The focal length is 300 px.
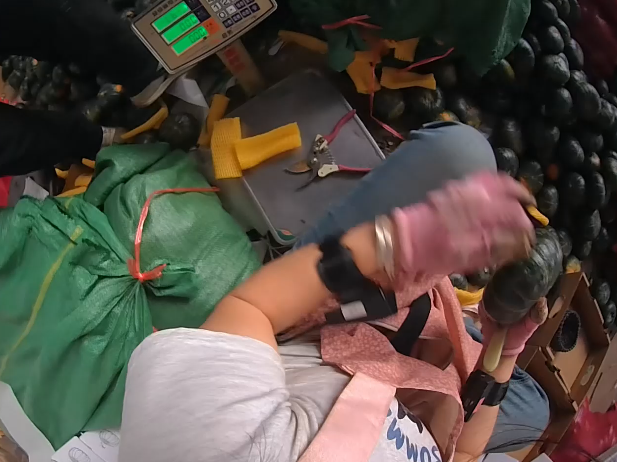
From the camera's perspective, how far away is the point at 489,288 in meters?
0.26

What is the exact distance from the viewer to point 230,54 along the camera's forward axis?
0.55 meters

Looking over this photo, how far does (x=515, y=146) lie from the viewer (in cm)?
62.3

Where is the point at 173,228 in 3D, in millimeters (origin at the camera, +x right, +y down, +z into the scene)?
(-245, -5, 511)

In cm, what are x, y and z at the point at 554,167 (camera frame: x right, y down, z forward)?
(66.8, -17.3, 59.1)

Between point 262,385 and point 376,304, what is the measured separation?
0.14 m

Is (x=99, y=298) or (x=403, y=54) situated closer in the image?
(x=99, y=298)

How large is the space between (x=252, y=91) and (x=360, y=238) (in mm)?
573

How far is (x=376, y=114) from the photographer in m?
0.68

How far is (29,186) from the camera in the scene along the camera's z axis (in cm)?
54.9

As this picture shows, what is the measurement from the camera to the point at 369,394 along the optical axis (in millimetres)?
209

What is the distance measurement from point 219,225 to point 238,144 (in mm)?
181

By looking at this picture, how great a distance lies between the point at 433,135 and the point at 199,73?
67.8 cm

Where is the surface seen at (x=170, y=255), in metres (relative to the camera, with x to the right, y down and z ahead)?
(-0.245, 0.043, 0.496)

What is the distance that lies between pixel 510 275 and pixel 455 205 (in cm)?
9.7

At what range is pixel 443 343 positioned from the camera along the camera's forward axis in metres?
0.39

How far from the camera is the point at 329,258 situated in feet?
0.90

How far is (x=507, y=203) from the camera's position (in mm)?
210

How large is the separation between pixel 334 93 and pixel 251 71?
20.0cm
